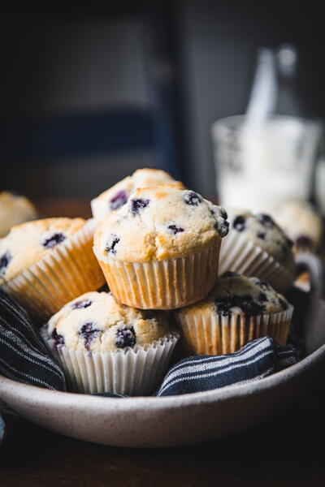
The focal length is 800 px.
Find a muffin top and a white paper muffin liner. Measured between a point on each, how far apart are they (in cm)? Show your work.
Muffin top: pixel (159, 226), depth ≈ 39.6 cm
White paper muffin liner: pixel (115, 366), depth ≈ 39.0 cm
Difference in the image plane ≈ 7.2 cm
Depth difference = 39.6 − 39.0 = 0.6 cm
Total distance = √(difference in the image plane² + depth difference²) = √(7.2² + 0.6²) = 7.2 cm
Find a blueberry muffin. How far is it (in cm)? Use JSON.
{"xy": [110, 344], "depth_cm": 39.3}
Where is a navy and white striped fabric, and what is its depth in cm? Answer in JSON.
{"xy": [227, 368], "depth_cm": 36.8}
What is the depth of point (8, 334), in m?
0.391
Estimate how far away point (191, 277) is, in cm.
39.8
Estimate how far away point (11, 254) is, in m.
0.429
